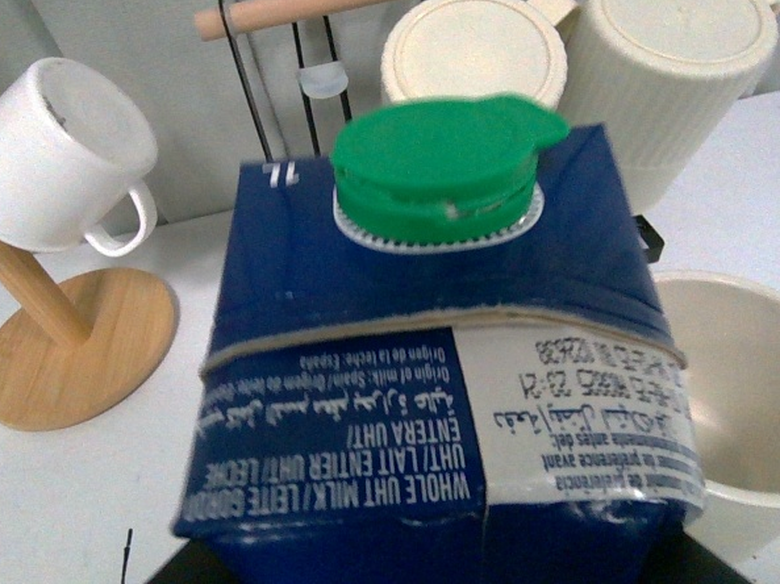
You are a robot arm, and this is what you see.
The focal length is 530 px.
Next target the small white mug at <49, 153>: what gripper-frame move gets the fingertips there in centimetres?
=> left: 13.9, up: 0.5, forward: 13.9
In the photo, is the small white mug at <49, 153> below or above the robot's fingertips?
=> above
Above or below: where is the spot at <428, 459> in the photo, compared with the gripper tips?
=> below
